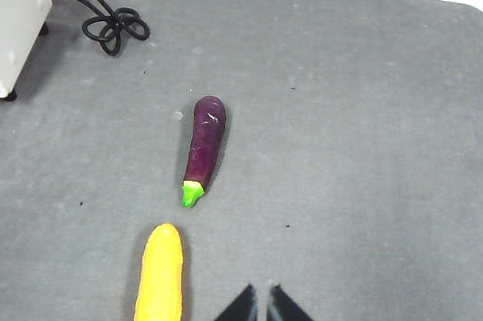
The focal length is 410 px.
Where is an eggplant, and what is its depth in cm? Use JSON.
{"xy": [209, 109], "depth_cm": 53.4}
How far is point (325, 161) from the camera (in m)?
0.57
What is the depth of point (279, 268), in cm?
47.9
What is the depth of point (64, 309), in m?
0.42
